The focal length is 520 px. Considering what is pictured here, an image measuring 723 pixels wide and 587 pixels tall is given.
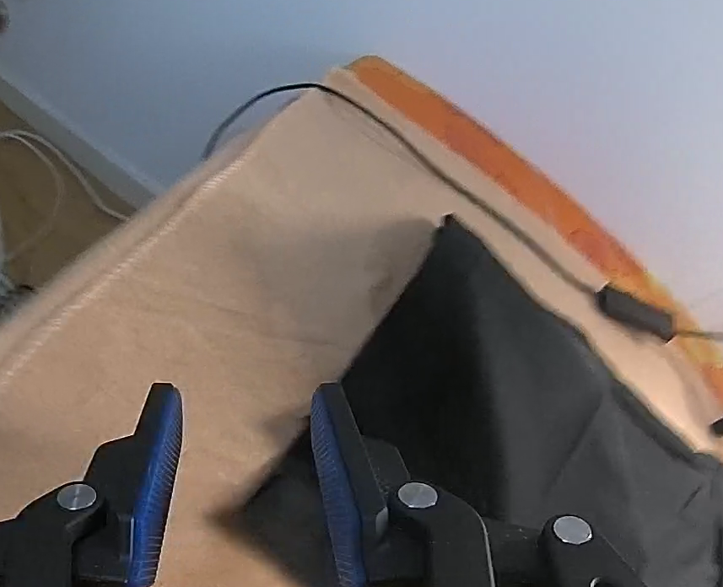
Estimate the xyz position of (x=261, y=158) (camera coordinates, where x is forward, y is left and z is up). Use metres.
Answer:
(0.233, 0.045, 0.063)

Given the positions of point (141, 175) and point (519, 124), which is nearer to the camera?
point (519, 124)

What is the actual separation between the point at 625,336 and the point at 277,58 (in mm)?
361

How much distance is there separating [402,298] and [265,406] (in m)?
0.08

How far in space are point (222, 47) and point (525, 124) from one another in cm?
27.8

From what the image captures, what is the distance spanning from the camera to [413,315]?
0.22 metres

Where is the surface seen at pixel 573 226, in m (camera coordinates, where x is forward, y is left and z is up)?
(0.379, -0.167, 0.049)

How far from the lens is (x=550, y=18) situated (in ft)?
1.09

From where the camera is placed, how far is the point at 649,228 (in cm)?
40.0

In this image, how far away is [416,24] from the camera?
367 millimetres

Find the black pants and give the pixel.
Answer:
[510,379]

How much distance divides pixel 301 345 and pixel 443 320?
65mm

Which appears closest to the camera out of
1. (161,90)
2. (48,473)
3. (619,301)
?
(48,473)

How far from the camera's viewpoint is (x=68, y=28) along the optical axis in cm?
45.9

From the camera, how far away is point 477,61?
1.218ft

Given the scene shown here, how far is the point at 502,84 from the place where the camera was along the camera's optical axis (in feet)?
1.24

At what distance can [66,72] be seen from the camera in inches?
19.60

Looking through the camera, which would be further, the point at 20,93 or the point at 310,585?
the point at 20,93
